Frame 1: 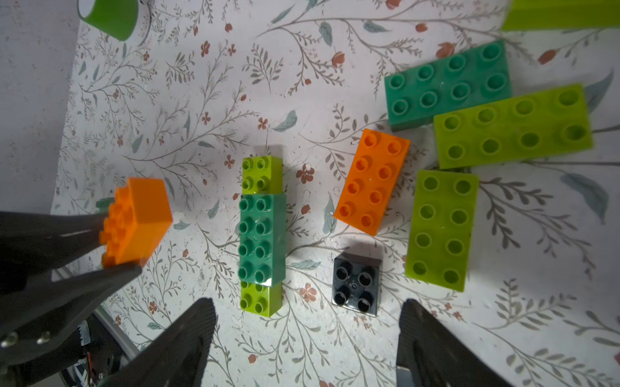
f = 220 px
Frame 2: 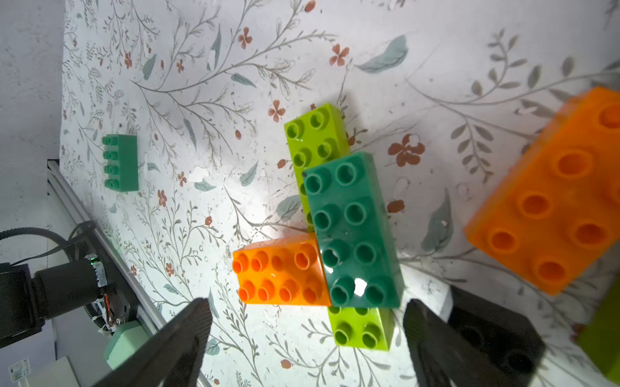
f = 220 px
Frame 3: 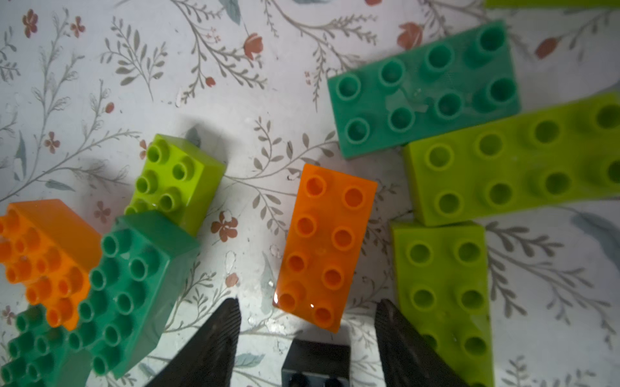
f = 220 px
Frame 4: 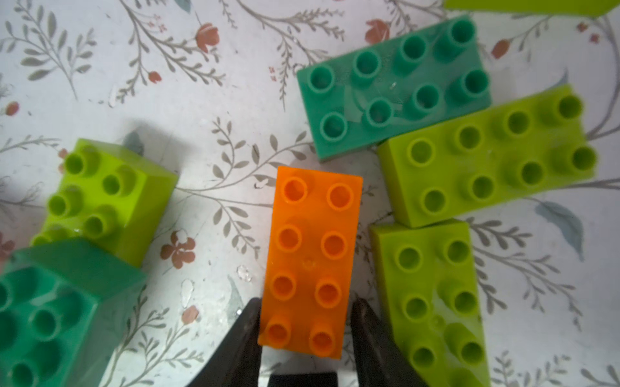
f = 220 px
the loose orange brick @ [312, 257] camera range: 85 millimetres.
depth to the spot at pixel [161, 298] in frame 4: 104 millimetres.
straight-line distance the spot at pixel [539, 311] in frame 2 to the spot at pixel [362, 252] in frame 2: 83 millimetres.
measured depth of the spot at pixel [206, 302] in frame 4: 103 millimetres.
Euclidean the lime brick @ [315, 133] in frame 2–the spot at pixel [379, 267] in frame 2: 73 millimetres.
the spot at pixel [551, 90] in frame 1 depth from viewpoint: 110 millimetres.
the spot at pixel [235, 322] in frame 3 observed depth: 93 millimetres.
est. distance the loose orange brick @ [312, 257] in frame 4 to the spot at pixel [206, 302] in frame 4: 59 millimetres.
